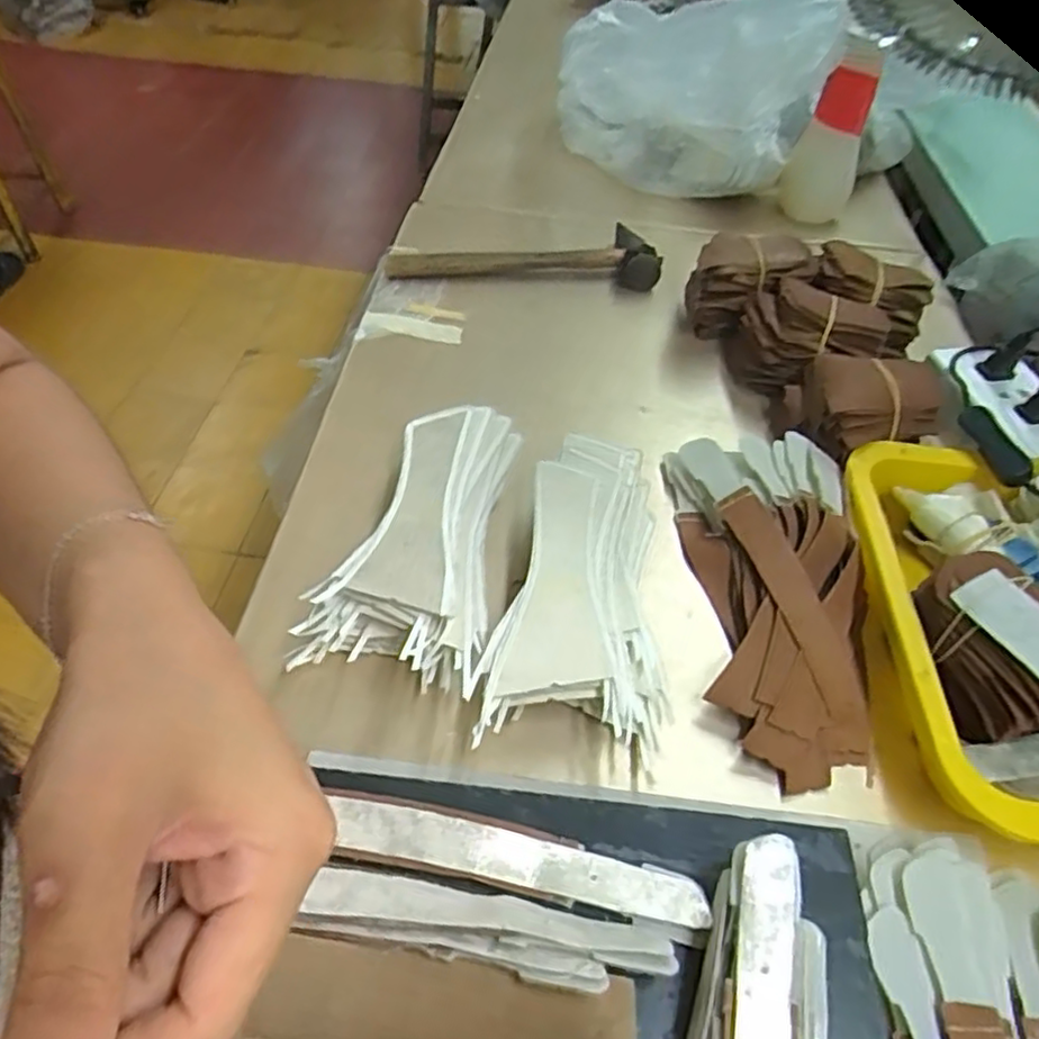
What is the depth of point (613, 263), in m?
0.666
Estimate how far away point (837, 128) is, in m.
0.753
